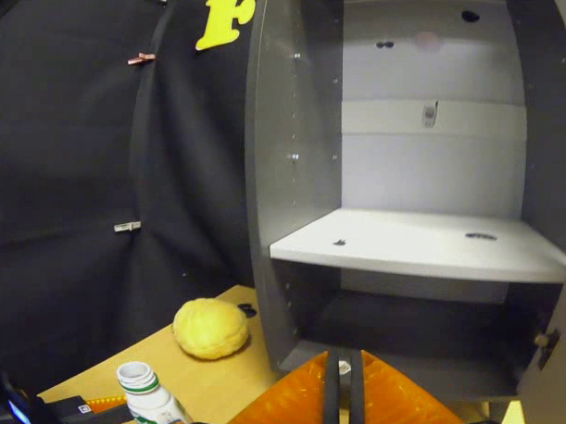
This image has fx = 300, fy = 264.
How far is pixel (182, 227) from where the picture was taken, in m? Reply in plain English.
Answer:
From the look of it, pixel (182, 227) is 1.004 m from the camera.
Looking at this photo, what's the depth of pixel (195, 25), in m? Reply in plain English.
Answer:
The distance from the camera to pixel (195, 25) is 0.934 m.
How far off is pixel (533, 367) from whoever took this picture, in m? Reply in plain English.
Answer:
Along the camera's viewing axis, pixel (533, 367) is 0.196 m out.
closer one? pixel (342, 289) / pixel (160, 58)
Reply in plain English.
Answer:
When pixel (342, 289) and pixel (160, 58) are compared by distance to the camera, the closer is pixel (342, 289).
